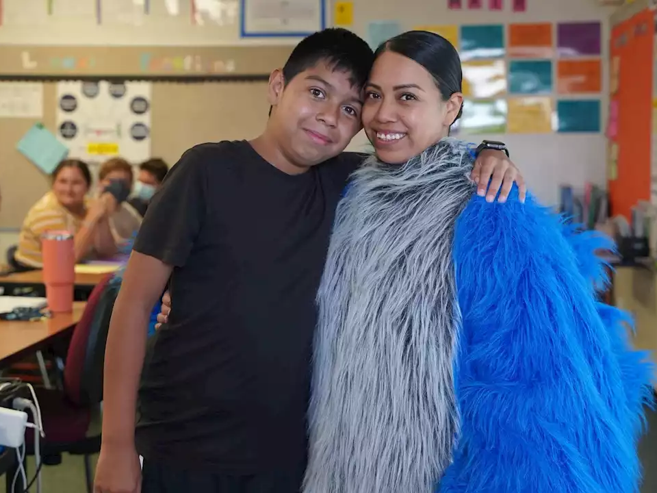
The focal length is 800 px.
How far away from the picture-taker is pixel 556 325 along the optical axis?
3.70 ft

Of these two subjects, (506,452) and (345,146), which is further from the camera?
(345,146)

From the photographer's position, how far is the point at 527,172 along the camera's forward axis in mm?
4685

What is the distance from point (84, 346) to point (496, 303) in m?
1.51

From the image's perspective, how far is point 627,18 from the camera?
414cm

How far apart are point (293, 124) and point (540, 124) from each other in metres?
3.61

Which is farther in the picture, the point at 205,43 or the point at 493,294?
the point at 205,43

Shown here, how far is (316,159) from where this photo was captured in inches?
52.8

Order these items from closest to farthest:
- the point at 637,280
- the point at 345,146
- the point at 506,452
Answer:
the point at 506,452 < the point at 345,146 < the point at 637,280

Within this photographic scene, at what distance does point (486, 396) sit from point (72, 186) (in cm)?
334

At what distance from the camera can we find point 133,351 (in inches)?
50.5

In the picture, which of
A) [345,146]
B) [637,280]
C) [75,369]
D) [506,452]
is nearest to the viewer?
[506,452]

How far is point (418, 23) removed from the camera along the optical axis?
4692mm

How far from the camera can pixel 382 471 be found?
3.91ft

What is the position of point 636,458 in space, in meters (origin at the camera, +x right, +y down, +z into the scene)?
(0.47, 0.32, 1.20)

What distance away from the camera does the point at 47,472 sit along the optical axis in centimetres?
311

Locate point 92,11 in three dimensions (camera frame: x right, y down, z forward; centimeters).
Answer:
(-144, -144, 493)

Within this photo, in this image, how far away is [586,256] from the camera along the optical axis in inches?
50.1

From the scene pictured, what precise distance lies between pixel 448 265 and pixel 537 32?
3794 millimetres

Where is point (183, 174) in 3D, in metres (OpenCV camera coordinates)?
(-0.23, -0.11, 1.28)

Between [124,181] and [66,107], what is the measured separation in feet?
3.26

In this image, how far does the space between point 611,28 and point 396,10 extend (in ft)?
4.08
